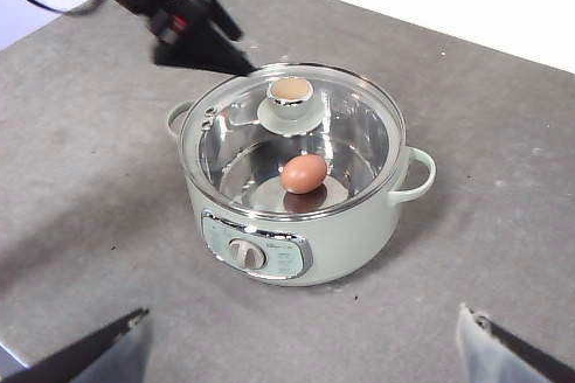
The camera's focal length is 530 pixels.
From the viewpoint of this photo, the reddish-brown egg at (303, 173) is 59 cm away.
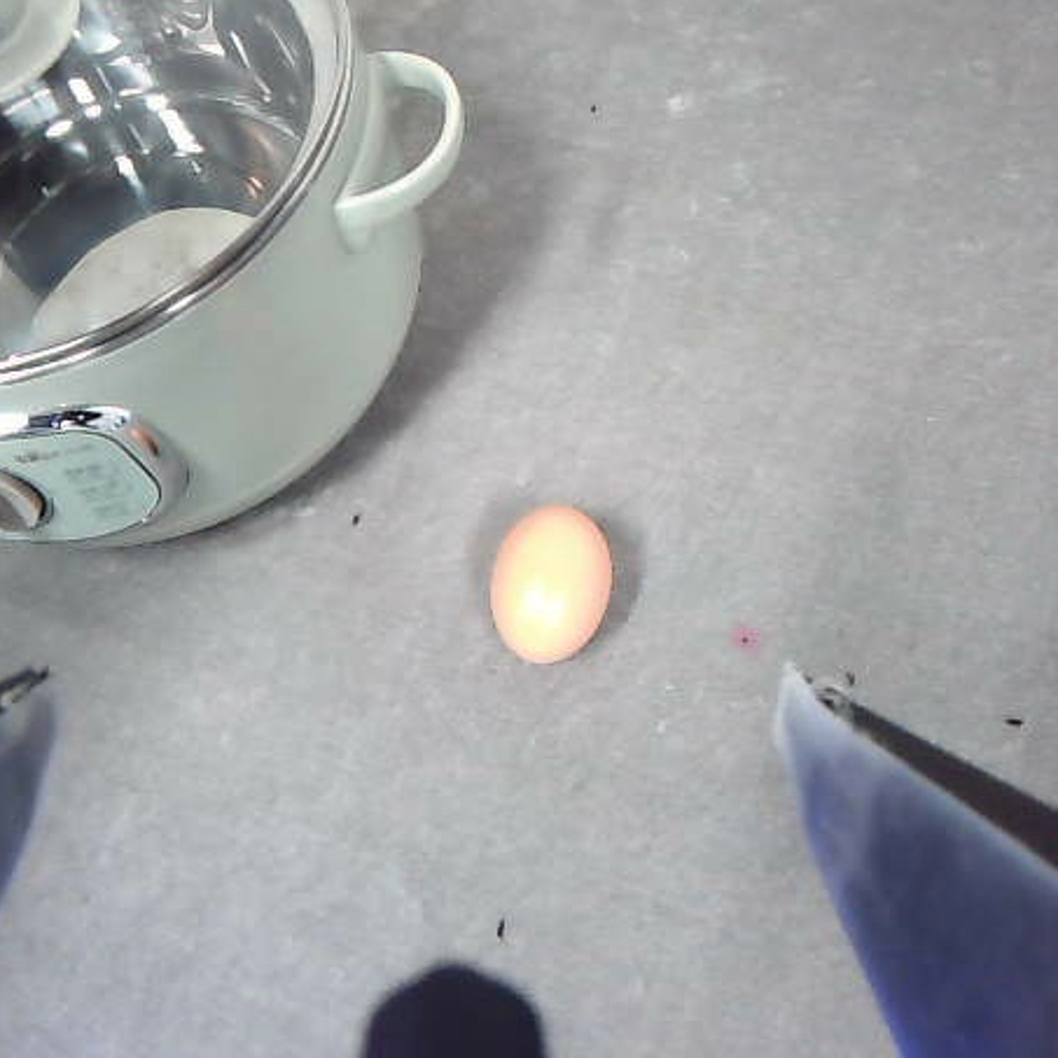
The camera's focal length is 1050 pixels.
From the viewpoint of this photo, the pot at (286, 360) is 36 cm away.
